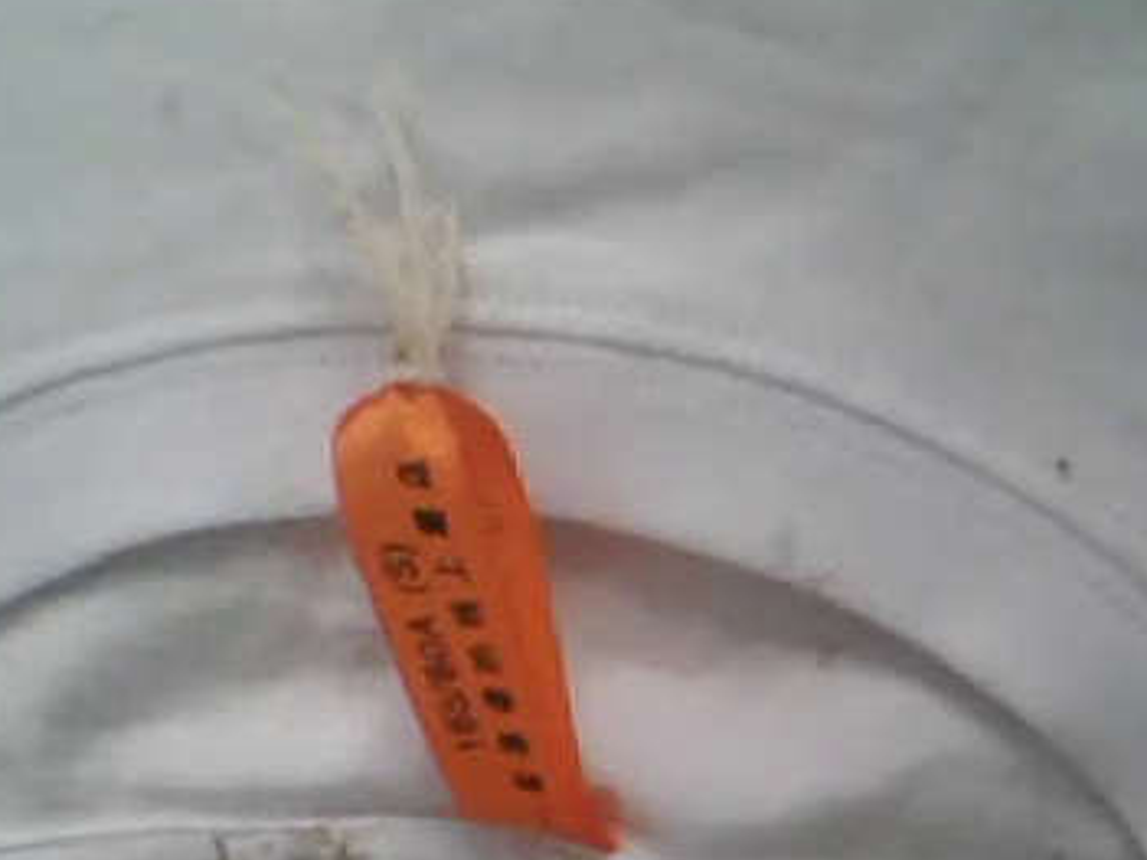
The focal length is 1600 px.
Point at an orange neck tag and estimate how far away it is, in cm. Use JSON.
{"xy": [442, 528], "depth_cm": 14.5}
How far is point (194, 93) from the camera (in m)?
0.155
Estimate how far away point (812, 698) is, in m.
0.162
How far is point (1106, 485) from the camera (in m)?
0.154
